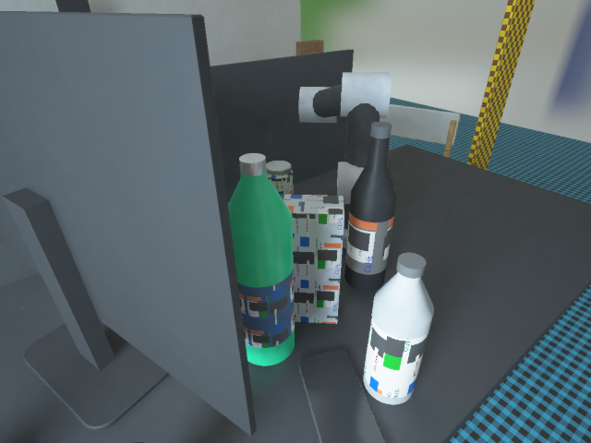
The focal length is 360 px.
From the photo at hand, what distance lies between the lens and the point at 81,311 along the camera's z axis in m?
0.473

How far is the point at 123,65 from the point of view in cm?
21.9

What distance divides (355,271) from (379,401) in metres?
0.228

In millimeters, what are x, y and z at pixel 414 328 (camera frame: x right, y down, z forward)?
(134, 120, 409)

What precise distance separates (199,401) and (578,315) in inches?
77.26

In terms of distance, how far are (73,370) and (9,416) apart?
8.4 cm

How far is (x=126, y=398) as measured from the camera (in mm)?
489

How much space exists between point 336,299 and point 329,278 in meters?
0.045

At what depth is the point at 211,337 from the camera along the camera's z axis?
0.319m

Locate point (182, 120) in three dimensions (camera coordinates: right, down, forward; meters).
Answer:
(-0.065, -0.058, 0.210)

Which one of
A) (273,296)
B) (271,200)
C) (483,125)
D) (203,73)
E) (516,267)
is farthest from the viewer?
(483,125)

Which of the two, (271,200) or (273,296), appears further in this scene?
(273,296)

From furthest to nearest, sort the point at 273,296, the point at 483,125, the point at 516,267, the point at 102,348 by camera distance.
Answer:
1. the point at 483,125
2. the point at 516,267
3. the point at 102,348
4. the point at 273,296

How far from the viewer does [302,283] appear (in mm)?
567

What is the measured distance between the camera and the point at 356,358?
55.0cm

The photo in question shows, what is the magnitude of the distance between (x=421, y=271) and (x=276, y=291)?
0.597 ft

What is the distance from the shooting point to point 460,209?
0.923 metres

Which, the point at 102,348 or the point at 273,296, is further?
the point at 102,348

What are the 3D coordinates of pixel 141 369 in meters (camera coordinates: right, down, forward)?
(-0.223, 0.215, 0.527)

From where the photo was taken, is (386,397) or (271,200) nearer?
(271,200)

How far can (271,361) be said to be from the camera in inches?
21.15

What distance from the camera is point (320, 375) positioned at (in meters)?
0.517

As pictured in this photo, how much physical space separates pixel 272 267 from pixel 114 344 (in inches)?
12.21
